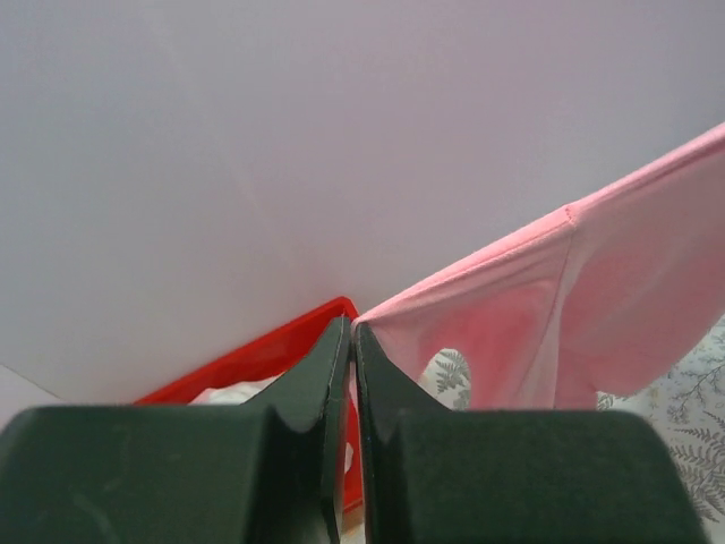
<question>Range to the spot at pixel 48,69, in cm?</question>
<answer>39.0 cm.</answer>
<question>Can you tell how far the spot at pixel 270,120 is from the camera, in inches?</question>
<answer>19.1 in.</answer>
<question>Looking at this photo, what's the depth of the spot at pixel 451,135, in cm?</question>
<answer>57.6 cm.</answer>
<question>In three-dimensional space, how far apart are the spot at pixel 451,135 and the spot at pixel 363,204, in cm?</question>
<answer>14.5 cm.</answer>
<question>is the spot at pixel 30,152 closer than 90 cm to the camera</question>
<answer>Yep.</answer>
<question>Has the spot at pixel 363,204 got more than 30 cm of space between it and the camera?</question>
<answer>Yep.</answer>
